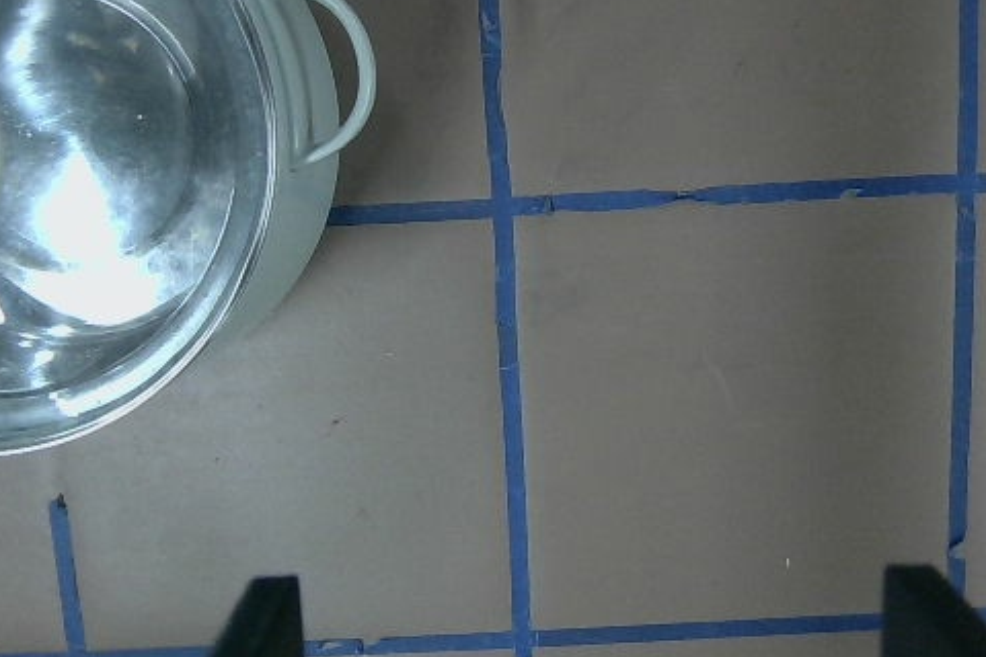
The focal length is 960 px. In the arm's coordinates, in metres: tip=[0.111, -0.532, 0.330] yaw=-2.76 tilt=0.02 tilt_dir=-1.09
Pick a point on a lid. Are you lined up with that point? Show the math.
Lid: at (66, 132)
Going straight down, the gripper lands at: (542, 298)
Gap right in the picture ≈ -0.215 m
Gap up in the picture ≈ 0.090 m
Picture right, in the arm's axes = (cos(yaw), sin(yaw)) = (cos(-2.76), sin(-2.76)) = (-0.928, -0.372)
Picture up, in the arm's axes = (-sin(yaw), cos(yaw)) = (0.372, -0.928)
Move = gap right · picture right + gap up · picture up = -0.215 · (-0.928, -0.372) + 0.090 · (0.372, -0.928) = (0.233, -0.004) m
New position = tip + move = (0.111, -0.532) + (0.233, -0.004) = (0.344, -0.536) m
Length of the move = √(0.233² + (-0.004)²) = 0.233 m
Lined up (within 0.02 m)? 0.233 ≥ 0.02, so no
